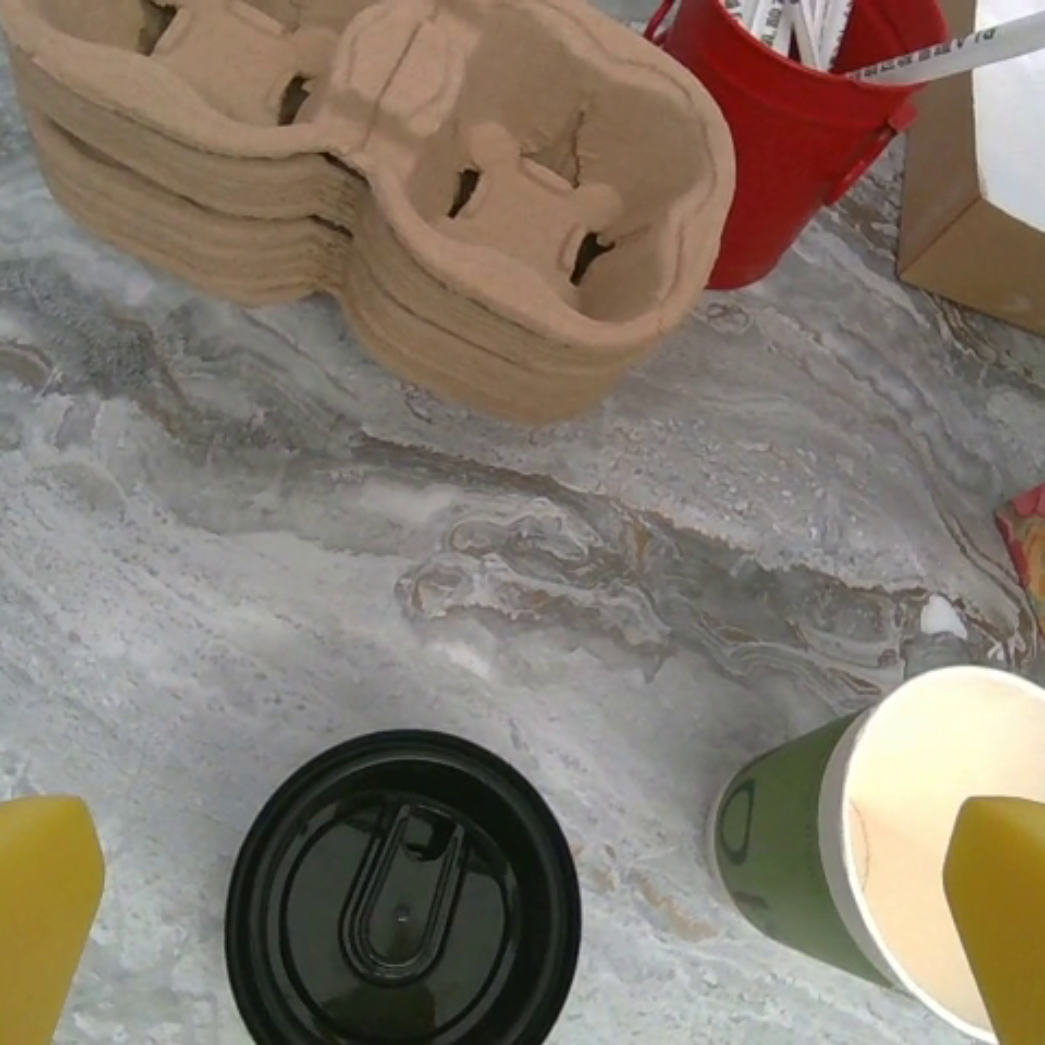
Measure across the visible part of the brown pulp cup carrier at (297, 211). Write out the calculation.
Physical size ≈ 21.1 cm
Edge pixels: (66, 211), (726, 211)
Size in pixels = 726 − 66 = 660 px
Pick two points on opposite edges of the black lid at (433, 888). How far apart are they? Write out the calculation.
Physical size ≈ 9.1 cm
Edge pixels: (231, 888), (578, 888)
Size in pixels = 578 − 231 = 347 px
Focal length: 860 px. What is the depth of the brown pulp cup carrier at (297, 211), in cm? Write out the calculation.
Depth = focal length × physical size / size in pixels = 860 × 21.1 / 660 = 27.5 cm
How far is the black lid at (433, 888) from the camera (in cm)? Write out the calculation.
Depth = focal length × physical size / size in pixels = 860 × 9.1 / 347 = 22.6 cm
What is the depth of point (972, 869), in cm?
8.9
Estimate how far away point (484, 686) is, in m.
0.308
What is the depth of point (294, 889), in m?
0.223
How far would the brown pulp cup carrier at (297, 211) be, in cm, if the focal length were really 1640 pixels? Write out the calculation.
Depth = focal length × physical size / size in pixels = 1640 × 21.1 / 660 = 52.4 cm
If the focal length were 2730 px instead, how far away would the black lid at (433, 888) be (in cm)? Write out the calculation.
Depth = focal length × physical size / size in pixels = 2730 × 9.1 / 347 = 71.6 cm
